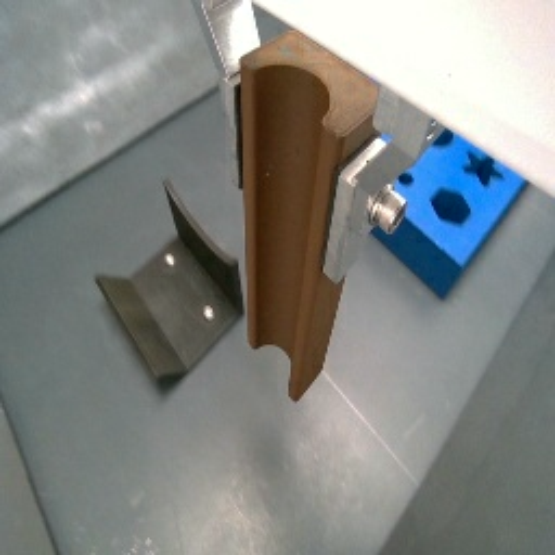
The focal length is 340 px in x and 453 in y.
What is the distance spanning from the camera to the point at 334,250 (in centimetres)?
13.2

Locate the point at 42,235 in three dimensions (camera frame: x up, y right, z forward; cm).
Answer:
(4.3, -29.6, 43.5)

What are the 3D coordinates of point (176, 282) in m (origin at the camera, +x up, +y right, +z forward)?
(-0.003, -0.108, 0.389)

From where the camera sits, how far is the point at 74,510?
29.4cm

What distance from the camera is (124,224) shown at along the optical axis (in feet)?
1.44

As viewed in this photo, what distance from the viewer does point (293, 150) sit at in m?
0.15

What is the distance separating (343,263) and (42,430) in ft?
1.10

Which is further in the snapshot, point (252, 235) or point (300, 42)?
point (252, 235)

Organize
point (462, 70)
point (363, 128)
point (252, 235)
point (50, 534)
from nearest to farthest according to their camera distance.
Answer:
point (462, 70)
point (363, 128)
point (252, 235)
point (50, 534)

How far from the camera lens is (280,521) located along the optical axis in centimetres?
28.8

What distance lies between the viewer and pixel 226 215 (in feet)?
1.45

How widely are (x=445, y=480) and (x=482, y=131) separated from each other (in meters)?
0.28

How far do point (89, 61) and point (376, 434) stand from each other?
1.705 ft

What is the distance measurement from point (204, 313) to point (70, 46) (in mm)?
356

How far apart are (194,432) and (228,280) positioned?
0.12 meters

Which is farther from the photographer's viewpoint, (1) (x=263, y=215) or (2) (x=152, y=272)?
(2) (x=152, y=272)

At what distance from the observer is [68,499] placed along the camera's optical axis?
298 mm

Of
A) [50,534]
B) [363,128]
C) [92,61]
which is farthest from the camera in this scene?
[92,61]

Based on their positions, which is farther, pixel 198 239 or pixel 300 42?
pixel 198 239

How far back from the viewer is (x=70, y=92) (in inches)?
18.46

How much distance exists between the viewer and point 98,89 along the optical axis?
48.5 centimetres

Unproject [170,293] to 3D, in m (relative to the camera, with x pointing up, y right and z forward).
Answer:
(-0.012, -0.114, 0.383)

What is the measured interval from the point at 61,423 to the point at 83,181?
26.7 centimetres
